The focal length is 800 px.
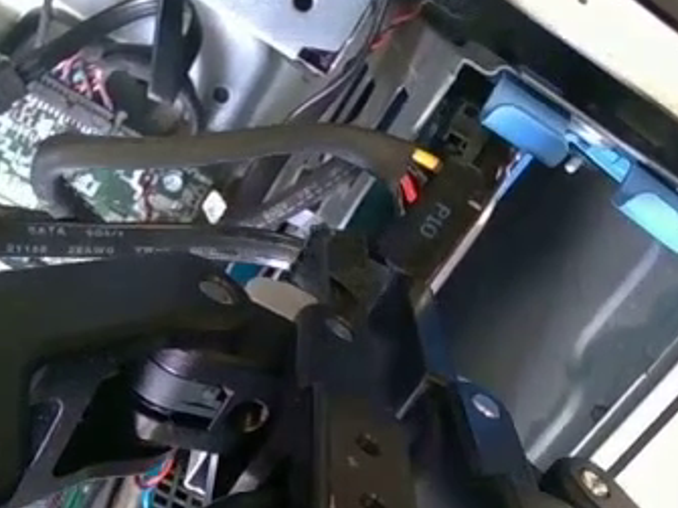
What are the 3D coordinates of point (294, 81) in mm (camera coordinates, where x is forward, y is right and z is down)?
(294, -16, -61)

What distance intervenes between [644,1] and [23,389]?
4.31 inches

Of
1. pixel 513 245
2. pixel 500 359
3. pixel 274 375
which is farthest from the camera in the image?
pixel 513 245

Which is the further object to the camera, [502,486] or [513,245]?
[513,245]

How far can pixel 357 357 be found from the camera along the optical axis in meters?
0.112

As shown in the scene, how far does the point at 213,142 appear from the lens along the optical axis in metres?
0.154

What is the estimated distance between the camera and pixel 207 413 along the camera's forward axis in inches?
4.10

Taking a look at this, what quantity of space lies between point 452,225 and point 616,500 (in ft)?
0.206

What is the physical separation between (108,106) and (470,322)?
14.4 centimetres

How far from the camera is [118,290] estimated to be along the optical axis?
9.9cm

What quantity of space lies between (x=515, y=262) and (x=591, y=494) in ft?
0.488

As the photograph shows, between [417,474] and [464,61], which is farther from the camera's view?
[464,61]

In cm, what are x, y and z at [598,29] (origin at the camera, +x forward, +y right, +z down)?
(13.1, 4.1, -3.6)

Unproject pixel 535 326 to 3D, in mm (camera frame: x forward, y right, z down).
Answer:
(221, 54, 20)

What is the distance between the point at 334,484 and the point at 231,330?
0.099 ft

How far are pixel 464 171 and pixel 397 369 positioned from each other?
4.3cm

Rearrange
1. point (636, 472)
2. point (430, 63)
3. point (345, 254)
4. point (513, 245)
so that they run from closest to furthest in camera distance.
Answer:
1. point (345, 254)
2. point (430, 63)
3. point (513, 245)
4. point (636, 472)

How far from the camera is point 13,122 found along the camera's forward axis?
285 millimetres

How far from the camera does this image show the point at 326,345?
11.1 cm

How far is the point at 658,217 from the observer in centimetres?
15.2

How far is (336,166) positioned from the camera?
18.9cm

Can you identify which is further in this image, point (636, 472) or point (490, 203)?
point (636, 472)

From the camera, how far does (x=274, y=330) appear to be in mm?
111
